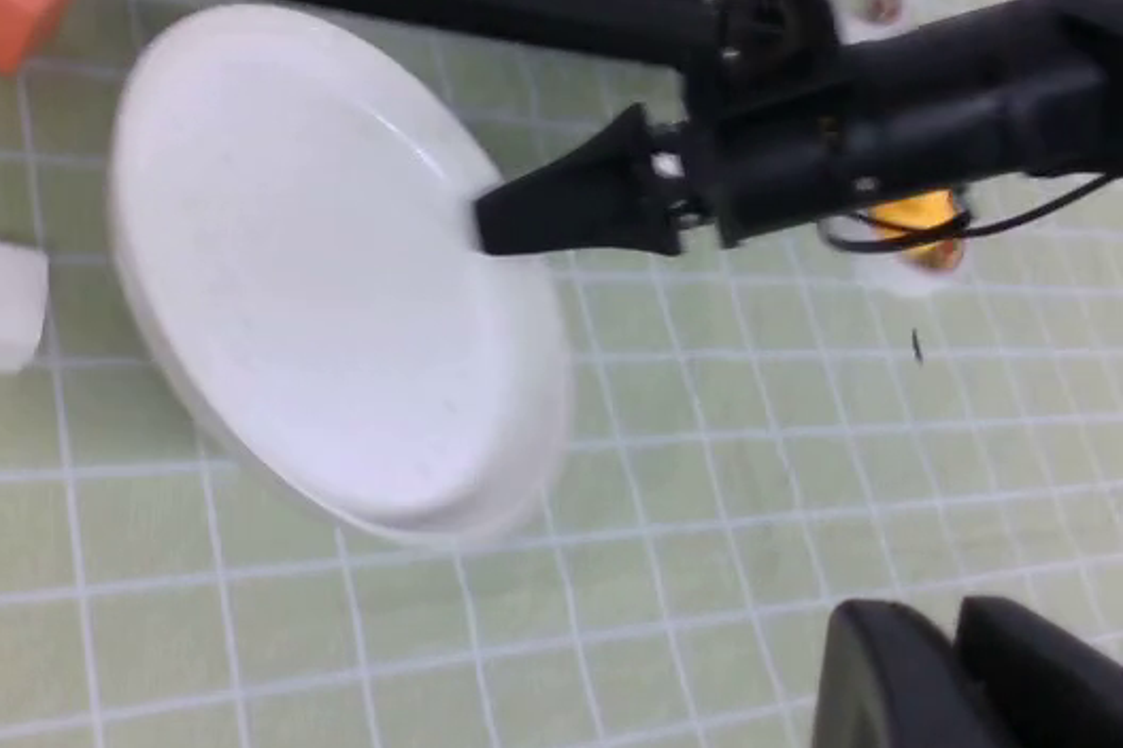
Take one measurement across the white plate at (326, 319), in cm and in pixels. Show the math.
Actual size ≈ 20.1 cm
Edge pixels: (198, 15), (465, 539)
Size in the image = √((465 - 198)² + (539 - 15)²) = 588 px
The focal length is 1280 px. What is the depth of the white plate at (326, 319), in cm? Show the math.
Distance from the camera = focal length × actual size / size in the image = 1280 × 20.1 / 588 = 43.8 cm
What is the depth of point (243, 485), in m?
0.475
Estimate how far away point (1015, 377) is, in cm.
72.8
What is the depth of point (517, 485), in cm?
45.1
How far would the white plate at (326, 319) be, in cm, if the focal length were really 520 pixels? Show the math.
Distance from the camera = focal length × actual size / size in the image = 520 × 20.1 / 588 = 17.8 cm
